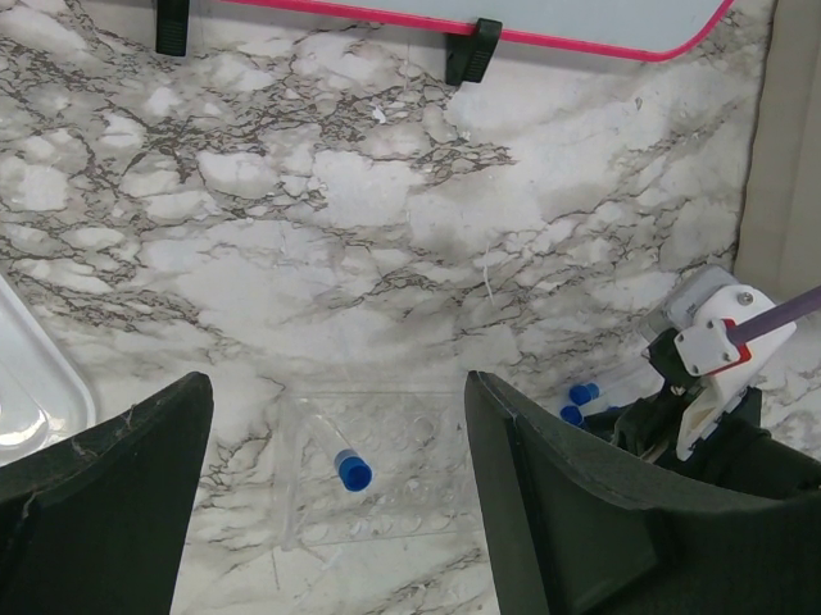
- the blue cap located at (353, 468) distance (gripper tips): 100 millimetres
